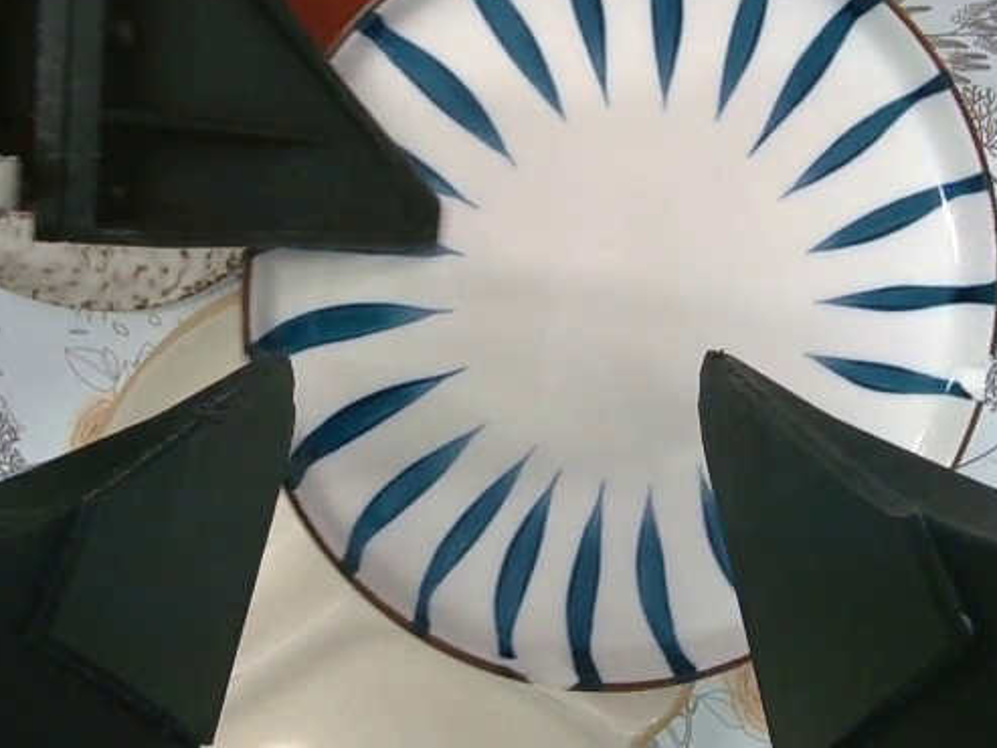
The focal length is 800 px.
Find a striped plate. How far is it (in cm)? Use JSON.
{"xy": [692, 146], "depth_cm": 20.7}
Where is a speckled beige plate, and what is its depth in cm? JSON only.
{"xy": [67, 273], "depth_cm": 30.4}
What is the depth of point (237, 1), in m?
0.157
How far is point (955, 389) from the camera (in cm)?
21.5
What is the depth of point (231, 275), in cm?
29.1
